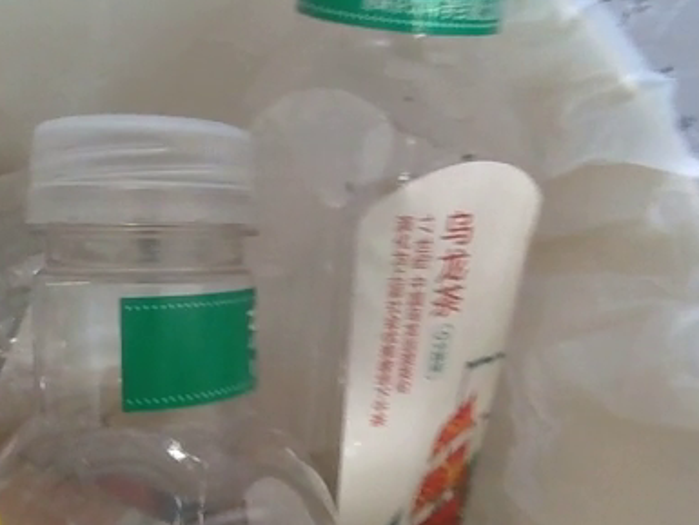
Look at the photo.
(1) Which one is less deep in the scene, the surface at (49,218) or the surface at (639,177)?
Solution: The surface at (49,218)
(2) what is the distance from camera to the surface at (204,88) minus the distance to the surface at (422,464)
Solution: 1.9 inches
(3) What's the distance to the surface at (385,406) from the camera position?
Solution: 5.5 inches
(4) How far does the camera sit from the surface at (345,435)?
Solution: 5.5 inches
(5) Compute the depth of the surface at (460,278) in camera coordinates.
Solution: 5.3 inches
